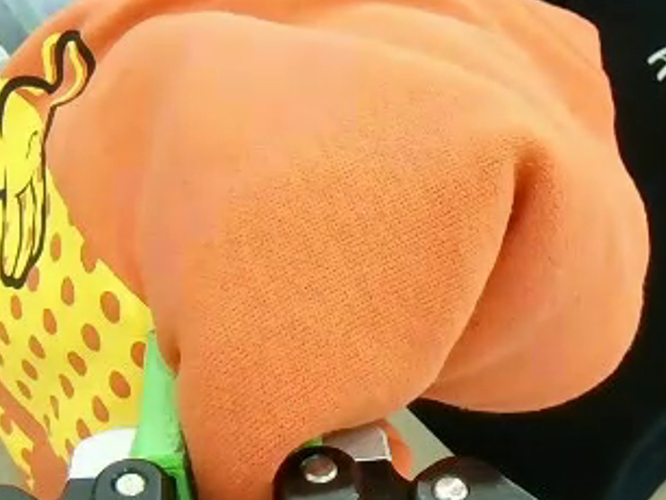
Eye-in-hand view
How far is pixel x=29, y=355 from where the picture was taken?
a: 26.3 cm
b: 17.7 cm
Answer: b: 17.7 cm
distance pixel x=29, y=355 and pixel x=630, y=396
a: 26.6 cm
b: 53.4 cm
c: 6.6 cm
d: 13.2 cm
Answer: b: 53.4 cm
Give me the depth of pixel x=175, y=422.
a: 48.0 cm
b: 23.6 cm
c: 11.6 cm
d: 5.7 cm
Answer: c: 11.6 cm
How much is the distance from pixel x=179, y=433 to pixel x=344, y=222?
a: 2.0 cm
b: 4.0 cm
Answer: b: 4.0 cm
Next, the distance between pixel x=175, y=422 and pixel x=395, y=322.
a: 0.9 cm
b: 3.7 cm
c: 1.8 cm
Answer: b: 3.7 cm
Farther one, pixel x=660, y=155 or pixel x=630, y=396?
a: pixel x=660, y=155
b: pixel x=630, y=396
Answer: b: pixel x=630, y=396
